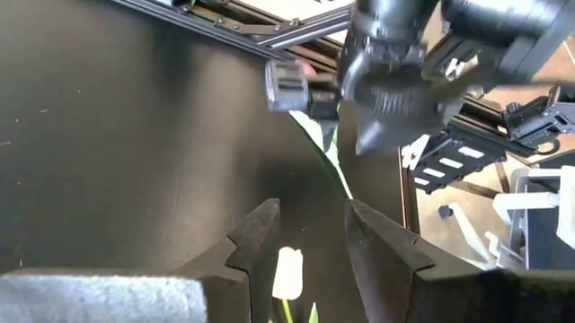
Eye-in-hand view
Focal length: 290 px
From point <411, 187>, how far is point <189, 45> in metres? 0.348 m
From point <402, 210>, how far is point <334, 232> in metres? 0.106 m
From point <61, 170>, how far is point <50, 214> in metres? 0.040 m
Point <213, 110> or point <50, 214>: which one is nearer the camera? Point <50, 214>
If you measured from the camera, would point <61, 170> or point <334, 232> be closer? Point <61, 170>
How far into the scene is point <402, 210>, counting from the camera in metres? 0.370 m
